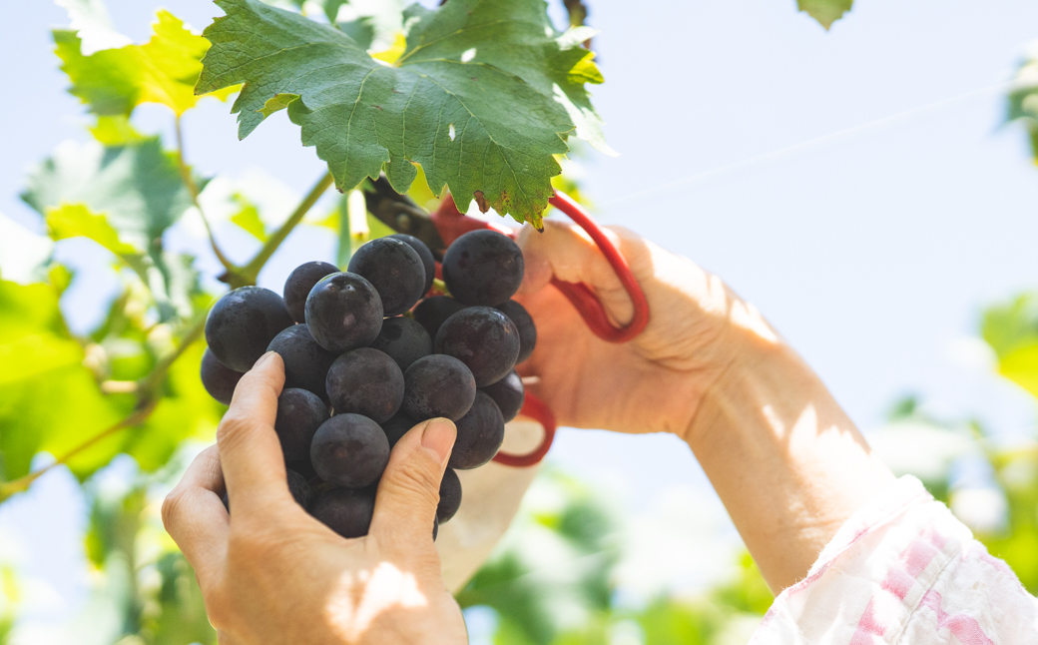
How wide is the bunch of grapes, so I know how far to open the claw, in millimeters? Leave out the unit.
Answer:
100
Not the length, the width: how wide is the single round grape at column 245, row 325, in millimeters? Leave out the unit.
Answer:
28
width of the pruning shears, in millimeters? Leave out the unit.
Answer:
102
